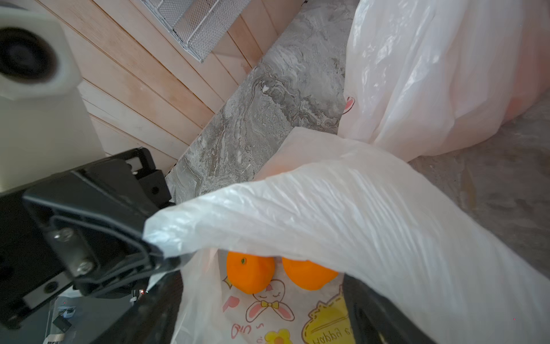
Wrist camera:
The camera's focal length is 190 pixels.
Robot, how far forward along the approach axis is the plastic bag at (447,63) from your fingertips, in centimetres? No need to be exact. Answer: 10
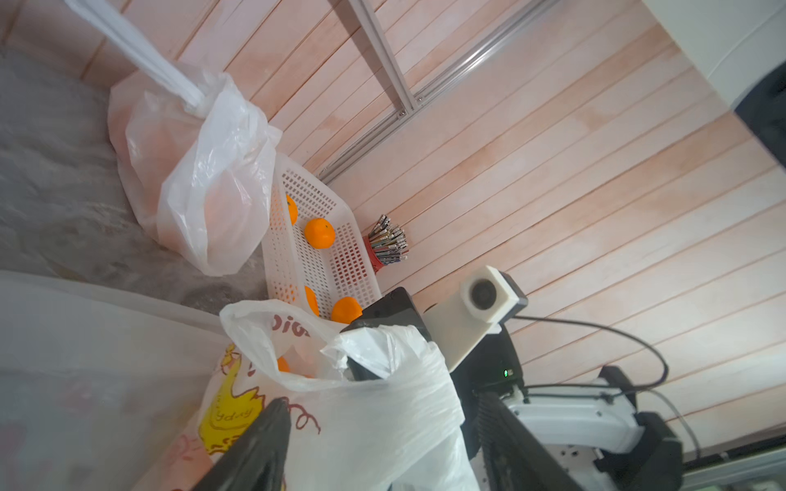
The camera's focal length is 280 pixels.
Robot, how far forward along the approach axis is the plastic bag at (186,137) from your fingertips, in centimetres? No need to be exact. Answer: 27
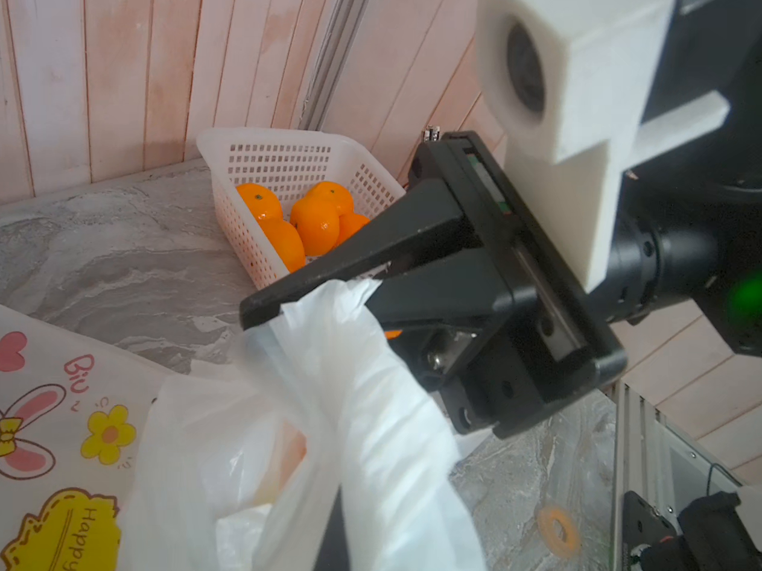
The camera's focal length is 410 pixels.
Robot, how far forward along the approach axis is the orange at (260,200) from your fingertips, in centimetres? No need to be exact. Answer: 42
